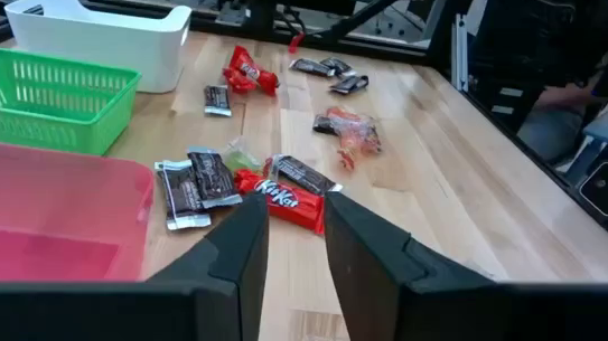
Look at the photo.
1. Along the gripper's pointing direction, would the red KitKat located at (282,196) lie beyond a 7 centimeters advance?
yes
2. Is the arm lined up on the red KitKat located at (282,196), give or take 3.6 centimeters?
no
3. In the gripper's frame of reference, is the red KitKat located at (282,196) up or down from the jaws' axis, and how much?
down: 8.7 centimeters
